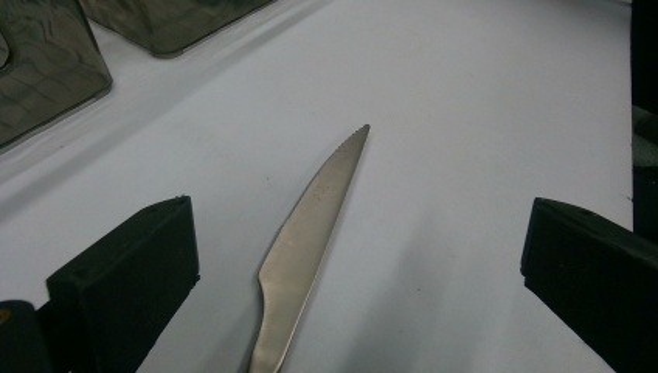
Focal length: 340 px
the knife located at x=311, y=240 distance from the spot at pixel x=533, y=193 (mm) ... 120
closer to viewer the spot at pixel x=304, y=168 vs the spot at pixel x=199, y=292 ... spot at pixel x=199, y=292
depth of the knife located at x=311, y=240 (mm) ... 136
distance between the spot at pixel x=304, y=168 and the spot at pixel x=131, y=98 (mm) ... 99
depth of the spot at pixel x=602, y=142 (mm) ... 207
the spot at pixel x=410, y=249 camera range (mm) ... 143
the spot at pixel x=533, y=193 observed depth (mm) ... 172
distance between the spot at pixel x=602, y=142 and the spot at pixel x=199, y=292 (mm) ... 243
